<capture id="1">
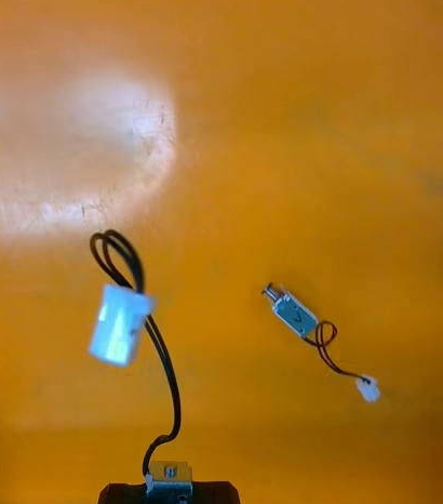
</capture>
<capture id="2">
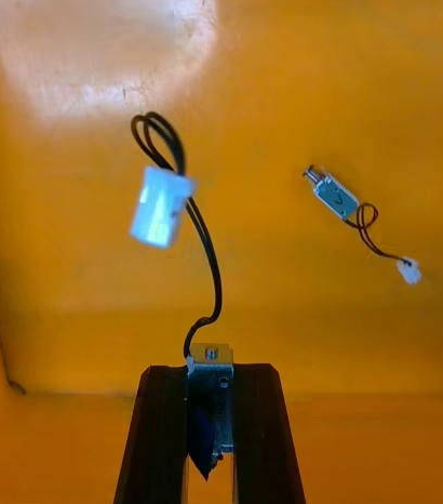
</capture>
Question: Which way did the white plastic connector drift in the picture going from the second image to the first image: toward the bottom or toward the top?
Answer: toward the bottom

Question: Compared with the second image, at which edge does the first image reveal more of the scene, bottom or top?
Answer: top

